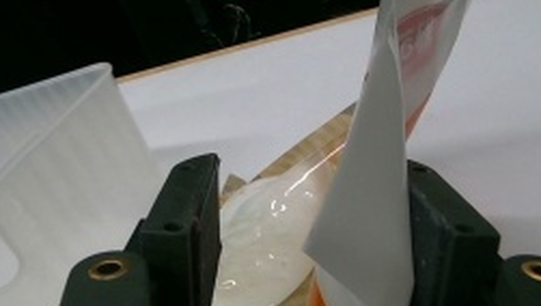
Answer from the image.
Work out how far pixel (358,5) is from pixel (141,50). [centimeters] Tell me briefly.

Pixel (358,5) and pixel (141,50) sit about 85.4 cm from each other.

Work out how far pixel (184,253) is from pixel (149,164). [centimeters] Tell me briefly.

Pixel (184,253) and pixel (149,164) sit about 23.8 cm from each other.

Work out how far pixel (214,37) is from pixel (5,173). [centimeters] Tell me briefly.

Pixel (214,37) and pixel (5,173) sit about 177.2 cm from each other.

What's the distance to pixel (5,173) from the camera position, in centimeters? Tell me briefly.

The depth of pixel (5,173) is 20.4 cm.

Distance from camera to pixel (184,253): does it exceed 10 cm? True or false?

False

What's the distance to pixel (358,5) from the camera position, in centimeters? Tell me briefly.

The estimated depth of pixel (358,5) from the camera is 185.6 cm.

